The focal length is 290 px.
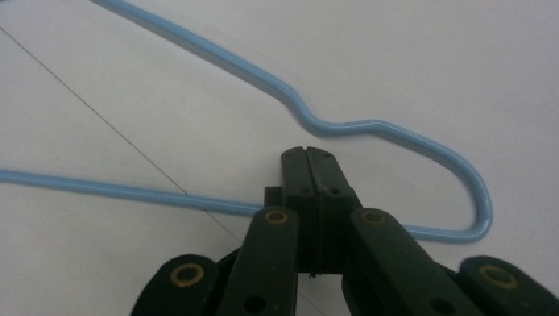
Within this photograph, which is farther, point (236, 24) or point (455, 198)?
point (236, 24)

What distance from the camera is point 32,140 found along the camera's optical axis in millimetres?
122

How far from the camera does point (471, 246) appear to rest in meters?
0.104

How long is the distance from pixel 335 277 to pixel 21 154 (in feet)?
0.453

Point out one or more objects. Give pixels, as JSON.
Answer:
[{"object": "light-blue wire hanger", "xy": [369, 121]}]

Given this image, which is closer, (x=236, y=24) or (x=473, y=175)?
(x=473, y=175)

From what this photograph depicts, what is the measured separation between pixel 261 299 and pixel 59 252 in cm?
10.5

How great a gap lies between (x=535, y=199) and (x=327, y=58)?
0.097 metres

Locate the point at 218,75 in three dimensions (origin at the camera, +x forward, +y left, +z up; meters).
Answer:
(0.125, 0.027, 0.036)

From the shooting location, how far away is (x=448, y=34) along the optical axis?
125mm

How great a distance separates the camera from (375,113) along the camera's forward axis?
11.8cm

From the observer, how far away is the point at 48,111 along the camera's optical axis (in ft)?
0.410

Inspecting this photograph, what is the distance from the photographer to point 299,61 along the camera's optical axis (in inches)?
4.93

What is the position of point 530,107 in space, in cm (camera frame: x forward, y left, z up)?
(11.6, -10.2, 2.0)

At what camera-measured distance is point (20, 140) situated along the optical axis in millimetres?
122

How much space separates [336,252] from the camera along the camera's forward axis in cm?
7.3

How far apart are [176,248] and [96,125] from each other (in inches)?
2.50
